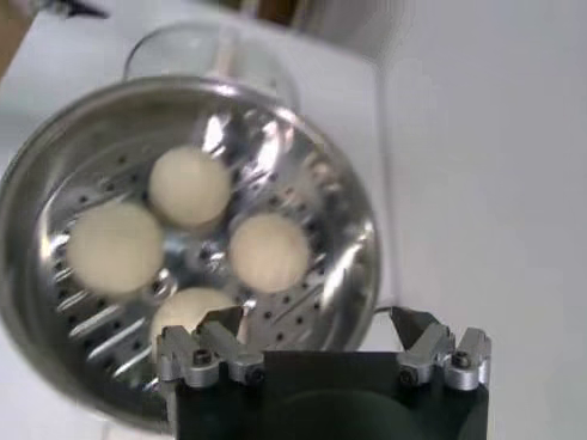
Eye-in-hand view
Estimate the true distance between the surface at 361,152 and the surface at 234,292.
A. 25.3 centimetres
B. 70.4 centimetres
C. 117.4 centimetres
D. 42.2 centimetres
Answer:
D
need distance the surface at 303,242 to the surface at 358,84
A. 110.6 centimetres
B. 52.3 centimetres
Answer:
B
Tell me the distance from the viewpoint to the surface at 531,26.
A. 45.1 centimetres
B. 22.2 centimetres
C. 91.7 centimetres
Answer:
A
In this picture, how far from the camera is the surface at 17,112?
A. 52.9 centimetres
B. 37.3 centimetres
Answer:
A
